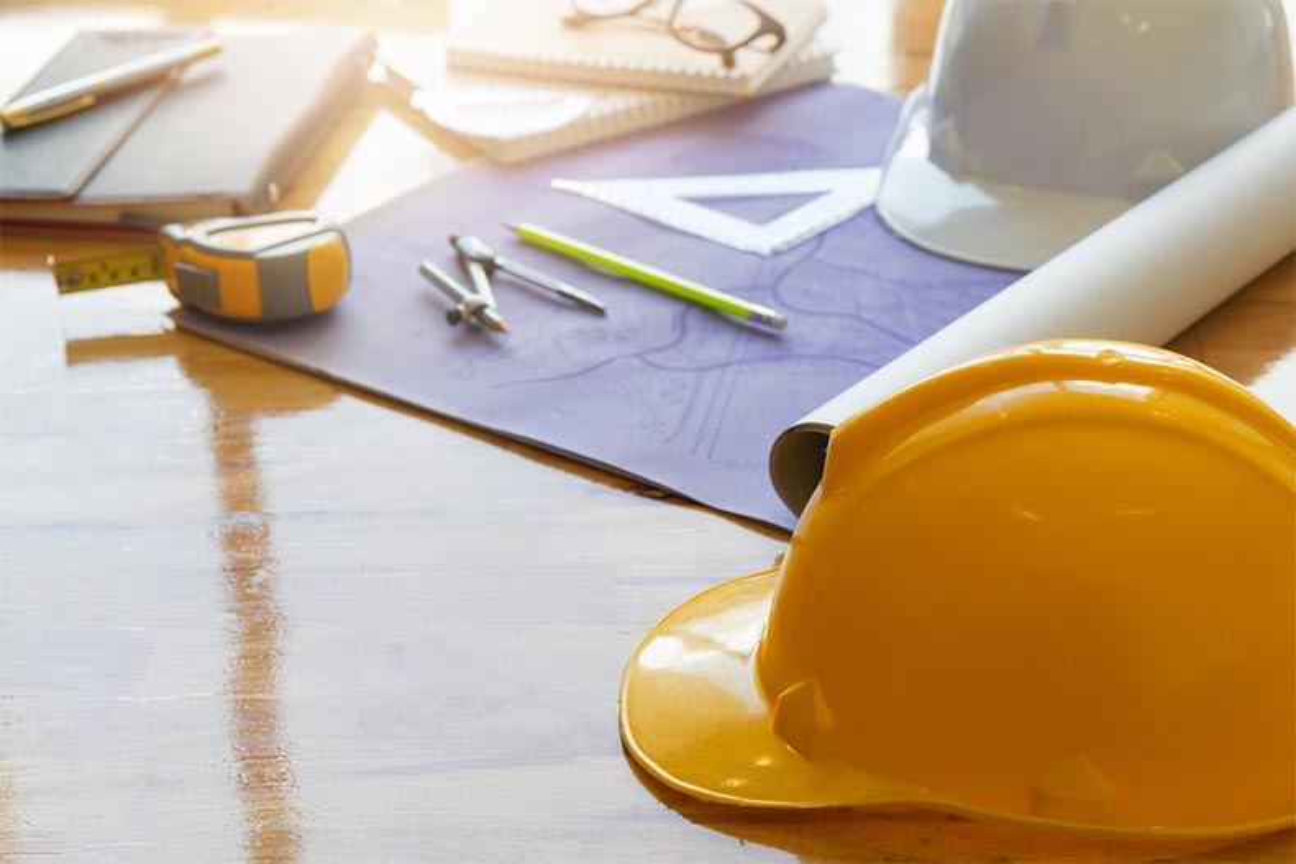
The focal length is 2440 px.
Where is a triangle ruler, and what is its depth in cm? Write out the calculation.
Pixel: (730, 227)
Edges: (553, 184), (871, 204)
Apparent size = √((871 - 553)² + (204 - 184)²) = 319 px
Actual size ≈ 19.3 cm
Depth = focal length × actual size / apparent size = 2440 × 19.3 / 319 = 147.6 cm
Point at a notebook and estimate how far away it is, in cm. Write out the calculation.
Pixel: (586, 105)
Edges: (406, 99), (829, 76)
Apparent size = √((829 - 406)² + (99 - 76)²) = 424 px
Actual size ≈ 27.8 cm
Depth = focal length × actual size / apparent size = 2440 × 27.8 / 424 = 160.0 cm
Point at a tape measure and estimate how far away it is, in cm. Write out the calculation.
Pixel: (233, 266)
Edges: (56, 269), (348, 263)
Apparent size = √((348 - 56)² + (269 - 263)²) = 292 px
Actual size ≈ 15.9 cm
Depth = focal length × actual size / apparent size = 2440 × 15.9 / 292 = 132.9 cm
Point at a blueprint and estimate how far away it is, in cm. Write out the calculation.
Pixel: (647, 340)
Edges: (187, 327), (1014, 274)
Apparent size = √((1014 - 187)² + (327 - 274)²) = 829 px
Actual size ≈ 45.2 cm
Depth = focal length × actual size / apparent size = 2440 × 45.2 / 829 = 133.0 cm
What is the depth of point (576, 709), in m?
1.070
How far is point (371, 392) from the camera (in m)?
1.286
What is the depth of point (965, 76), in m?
1.396
